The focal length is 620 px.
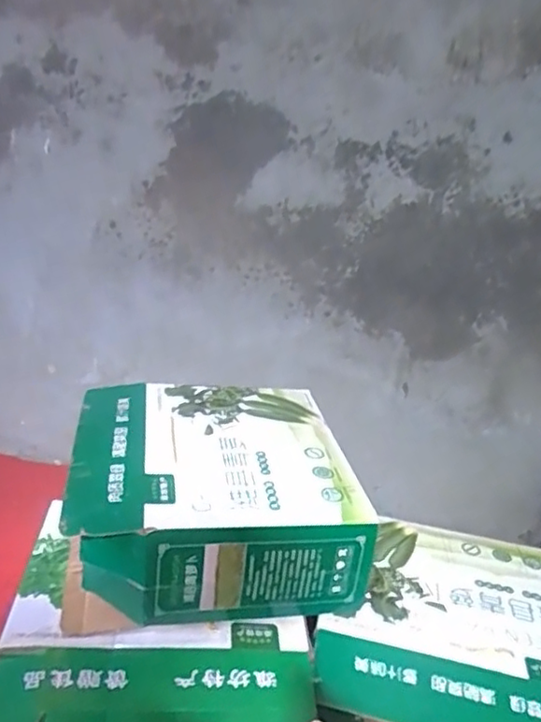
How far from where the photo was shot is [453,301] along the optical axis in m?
1.18

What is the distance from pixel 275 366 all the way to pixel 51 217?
554mm

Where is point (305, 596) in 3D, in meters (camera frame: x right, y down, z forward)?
(0.041, 0.277, 0.734)

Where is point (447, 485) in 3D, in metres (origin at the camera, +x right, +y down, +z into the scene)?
(0.377, 0.266, 1.318)

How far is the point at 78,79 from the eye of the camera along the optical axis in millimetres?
1176

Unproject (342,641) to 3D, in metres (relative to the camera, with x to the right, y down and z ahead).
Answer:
(0.086, 0.335, 0.745)

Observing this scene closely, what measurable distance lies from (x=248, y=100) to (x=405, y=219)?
0.37 m

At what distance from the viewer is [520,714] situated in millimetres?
686

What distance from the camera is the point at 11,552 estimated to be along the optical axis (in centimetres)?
121.4

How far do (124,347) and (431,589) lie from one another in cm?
84.2

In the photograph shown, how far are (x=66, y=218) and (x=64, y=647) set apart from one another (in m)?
0.85

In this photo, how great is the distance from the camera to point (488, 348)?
1.20 m

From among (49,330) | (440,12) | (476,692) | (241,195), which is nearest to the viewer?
(476,692)

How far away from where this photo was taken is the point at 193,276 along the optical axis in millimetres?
1277

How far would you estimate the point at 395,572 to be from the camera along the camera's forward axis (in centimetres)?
85.6

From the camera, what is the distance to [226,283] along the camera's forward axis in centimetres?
126.9

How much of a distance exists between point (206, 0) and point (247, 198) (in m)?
0.35

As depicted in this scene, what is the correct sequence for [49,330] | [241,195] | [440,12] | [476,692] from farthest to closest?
[49,330], [241,195], [440,12], [476,692]

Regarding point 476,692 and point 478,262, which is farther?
point 478,262

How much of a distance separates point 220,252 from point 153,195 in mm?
174

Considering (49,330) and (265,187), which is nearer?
(265,187)

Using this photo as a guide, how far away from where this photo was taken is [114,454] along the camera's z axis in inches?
30.56
